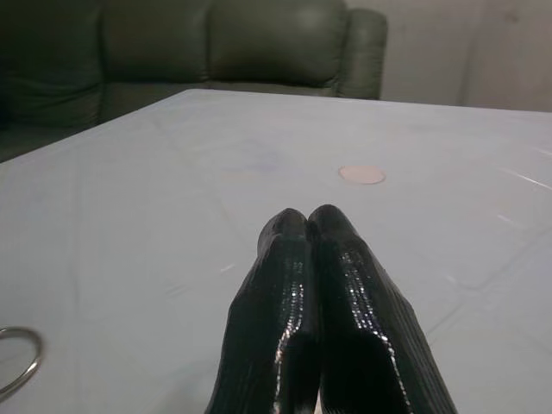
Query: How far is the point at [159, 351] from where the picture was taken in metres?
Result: By my estimate, the point at [159, 351] is 0.167 meters from the camera.
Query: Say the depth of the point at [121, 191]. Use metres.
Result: Seen from the camera, the point at [121, 191] lies at a depth of 0.318 meters.
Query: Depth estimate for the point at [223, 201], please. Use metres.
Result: In this image, the depth of the point at [223, 201] is roughly 0.306 meters.
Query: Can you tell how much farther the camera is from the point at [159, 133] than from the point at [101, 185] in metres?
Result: The depth offset of the point at [159, 133] relative to the point at [101, 185] is 0.147 meters.
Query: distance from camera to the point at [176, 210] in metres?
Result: The camera depth at the point at [176, 210] is 0.289 meters.
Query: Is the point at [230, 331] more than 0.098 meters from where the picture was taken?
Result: No
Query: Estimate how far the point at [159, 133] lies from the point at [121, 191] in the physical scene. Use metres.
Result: The 3D distance between the point at [121, 191] and the point at [159, 133] comes to 0.182 meters.
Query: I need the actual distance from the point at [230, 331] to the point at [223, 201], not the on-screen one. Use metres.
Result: The distance separating the point at [230, 331] and the point at [223, 201] is roughly 0.248 meters.
